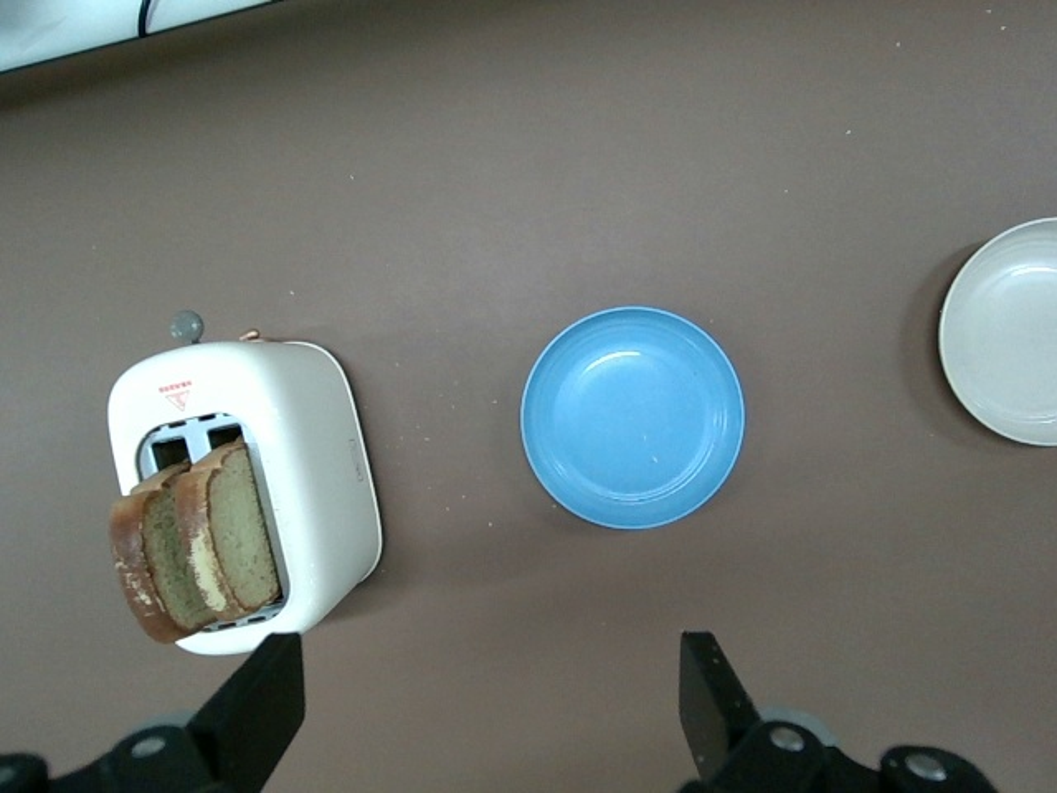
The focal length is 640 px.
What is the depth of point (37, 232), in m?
0.60
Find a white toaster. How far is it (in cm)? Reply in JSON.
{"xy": [322, 465], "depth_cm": 48.9}
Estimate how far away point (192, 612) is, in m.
0.42
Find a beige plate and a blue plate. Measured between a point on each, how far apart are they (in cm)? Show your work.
Beige plate: at (1009, 331), depth ≈ 56.9 cm
Blue plate: at (633, 418), depth ≈ 58.7 cm
Offset in the image plane ≈ 34.5 cm
Depth offset = 58.7 - 56.9 = 1.8 cm
Straight-line distance = sqrt(offset in the image plane^2 + depth offset^2) = sqrt(34.5^2 + 1.8^2) = 34.5 cm
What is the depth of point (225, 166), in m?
0.59
